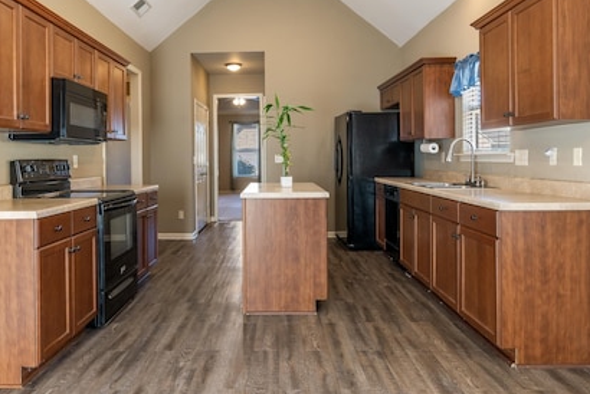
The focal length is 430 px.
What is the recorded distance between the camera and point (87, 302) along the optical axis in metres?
2.65

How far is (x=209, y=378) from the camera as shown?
2265 millimetres

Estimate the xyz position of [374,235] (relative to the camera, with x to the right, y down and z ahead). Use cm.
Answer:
(95, 45, 529)

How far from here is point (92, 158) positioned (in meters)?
4.08

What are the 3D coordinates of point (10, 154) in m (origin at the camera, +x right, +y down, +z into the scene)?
(-1.91, -0.29, 2.78)

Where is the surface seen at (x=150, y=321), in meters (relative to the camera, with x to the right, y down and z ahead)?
(-1.02, 0.87, 3.04)

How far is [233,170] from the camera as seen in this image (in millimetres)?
14406

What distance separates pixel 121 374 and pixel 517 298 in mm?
2140

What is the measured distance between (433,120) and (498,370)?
2.64m

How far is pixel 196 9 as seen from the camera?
5.79m

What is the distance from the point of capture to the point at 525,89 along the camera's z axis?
259cm

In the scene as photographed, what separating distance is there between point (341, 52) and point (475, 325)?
439 cm

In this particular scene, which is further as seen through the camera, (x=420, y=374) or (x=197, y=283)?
(x=197, y=283)

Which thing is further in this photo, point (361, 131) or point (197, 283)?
point (361, 131)

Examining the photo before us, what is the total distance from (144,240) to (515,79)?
3275 millimetres

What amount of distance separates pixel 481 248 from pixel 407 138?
2.50m

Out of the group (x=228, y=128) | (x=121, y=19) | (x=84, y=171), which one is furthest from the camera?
(x=228, y=128)

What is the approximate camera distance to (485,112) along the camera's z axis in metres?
3.06

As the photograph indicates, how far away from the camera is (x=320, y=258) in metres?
3.20

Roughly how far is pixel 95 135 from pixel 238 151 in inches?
439

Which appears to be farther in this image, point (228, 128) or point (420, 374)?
point (228, 128)

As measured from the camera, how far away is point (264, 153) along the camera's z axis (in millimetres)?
6479

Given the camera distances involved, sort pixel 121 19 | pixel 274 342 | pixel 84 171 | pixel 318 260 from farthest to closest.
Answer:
pixel 121 19 > pixel 84 171 > pixel 318 260 > pixel 274 342
